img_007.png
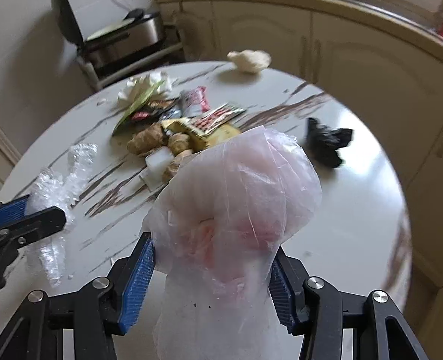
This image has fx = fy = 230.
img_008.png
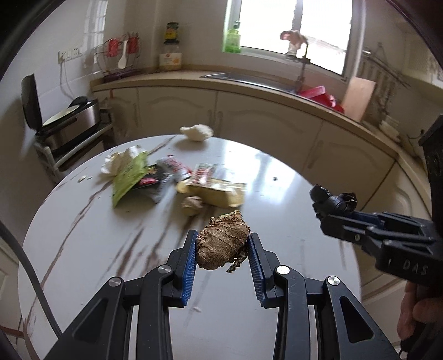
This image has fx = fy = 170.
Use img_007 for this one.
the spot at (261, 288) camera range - 3.7 inches.
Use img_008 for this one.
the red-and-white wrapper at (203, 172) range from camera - 12.2 inches.
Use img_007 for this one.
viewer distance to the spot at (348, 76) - 20.8 inches.
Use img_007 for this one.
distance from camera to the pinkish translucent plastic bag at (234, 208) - 3.6 inches.
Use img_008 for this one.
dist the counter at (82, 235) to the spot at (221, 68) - 50.1 inches.
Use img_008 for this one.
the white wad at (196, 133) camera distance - 15.5 inches.
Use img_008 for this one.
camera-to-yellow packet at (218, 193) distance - 10.2 inches.
